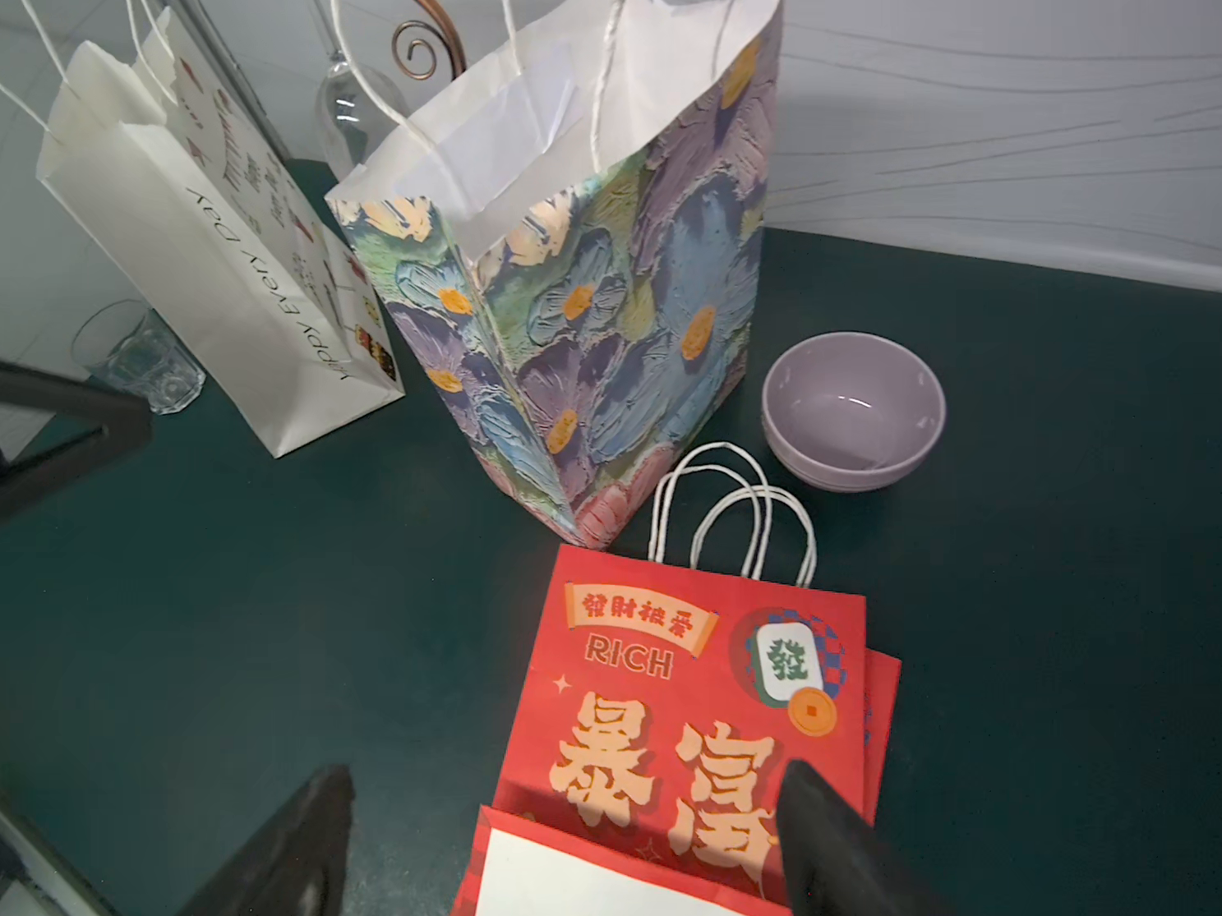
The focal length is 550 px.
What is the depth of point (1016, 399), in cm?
43.3
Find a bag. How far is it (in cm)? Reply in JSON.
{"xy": [160, 166], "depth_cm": 37.1}
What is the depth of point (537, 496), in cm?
39.7
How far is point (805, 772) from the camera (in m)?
0.093
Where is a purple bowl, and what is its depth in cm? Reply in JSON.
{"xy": [850, 395], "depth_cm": 43.5}
